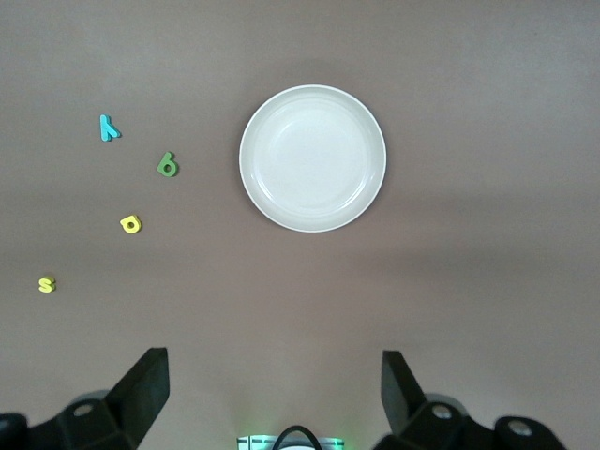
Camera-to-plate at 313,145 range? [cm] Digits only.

50.3

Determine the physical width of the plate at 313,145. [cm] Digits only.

19.7

